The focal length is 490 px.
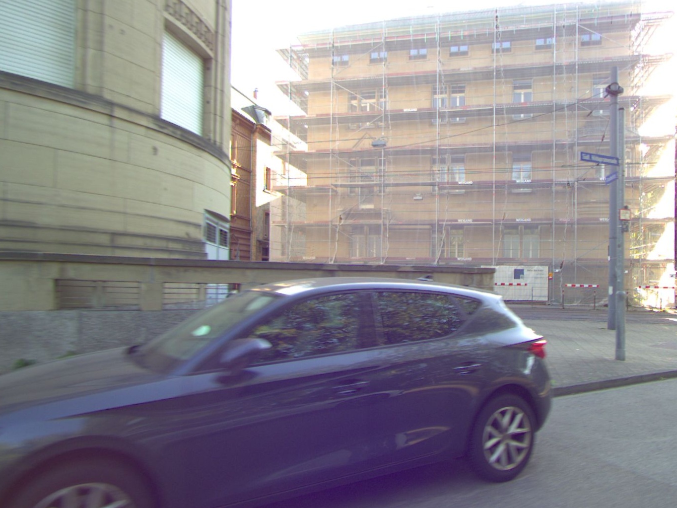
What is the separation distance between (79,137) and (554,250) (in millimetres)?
24326

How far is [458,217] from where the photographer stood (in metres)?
26.3

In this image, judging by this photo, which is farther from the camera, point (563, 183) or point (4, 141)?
point (563, 183)

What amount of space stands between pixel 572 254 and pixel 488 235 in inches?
181

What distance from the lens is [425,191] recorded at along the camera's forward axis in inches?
1117

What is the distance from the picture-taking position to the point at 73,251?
22.9 feet

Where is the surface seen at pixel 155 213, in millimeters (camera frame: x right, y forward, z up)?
(-3132, 8769, 663)

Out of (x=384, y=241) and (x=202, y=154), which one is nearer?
(x=202, y=154)

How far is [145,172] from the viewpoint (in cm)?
861

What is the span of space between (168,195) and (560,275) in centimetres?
2284

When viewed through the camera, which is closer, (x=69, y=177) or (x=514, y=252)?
(x=69, y=177)

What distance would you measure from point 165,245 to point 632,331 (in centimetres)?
1148

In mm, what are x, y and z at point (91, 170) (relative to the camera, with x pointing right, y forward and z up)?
(-3736, 7857, 1214)

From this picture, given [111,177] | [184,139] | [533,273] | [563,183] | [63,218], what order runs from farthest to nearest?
[563,183] → [533,273] → [184,139] → [111,177] → [63,218]

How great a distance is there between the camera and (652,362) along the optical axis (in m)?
7.93

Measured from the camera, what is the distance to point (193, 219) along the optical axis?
9.75 m

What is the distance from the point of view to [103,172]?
8.00 metres

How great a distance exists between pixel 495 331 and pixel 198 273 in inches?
201

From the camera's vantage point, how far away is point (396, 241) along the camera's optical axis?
28.8 metres

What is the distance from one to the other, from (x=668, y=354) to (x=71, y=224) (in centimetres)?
1071

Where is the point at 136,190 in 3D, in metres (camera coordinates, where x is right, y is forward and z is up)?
(-3.32, 8.47, 1.01)

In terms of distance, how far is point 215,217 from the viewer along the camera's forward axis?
1141 centimetres

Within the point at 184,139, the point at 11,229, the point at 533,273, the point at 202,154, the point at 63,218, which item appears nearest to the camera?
the point at 11,229
